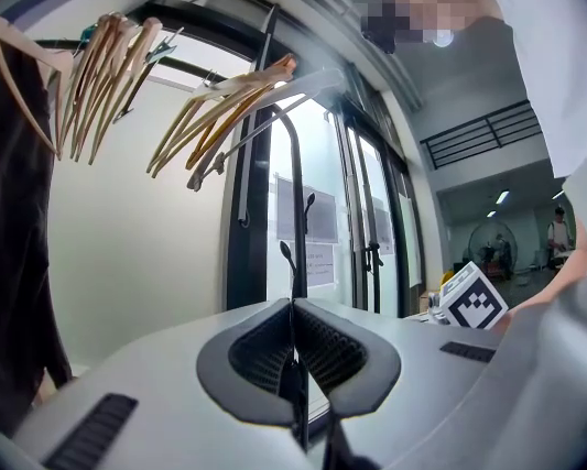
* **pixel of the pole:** [296, 215]
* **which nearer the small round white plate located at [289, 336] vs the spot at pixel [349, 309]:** no small round white plate in this image
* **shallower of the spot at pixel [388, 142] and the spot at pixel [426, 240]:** the spot at pixel [388, 142]
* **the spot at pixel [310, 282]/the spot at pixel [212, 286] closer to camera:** the spot at pixel [212, 286]
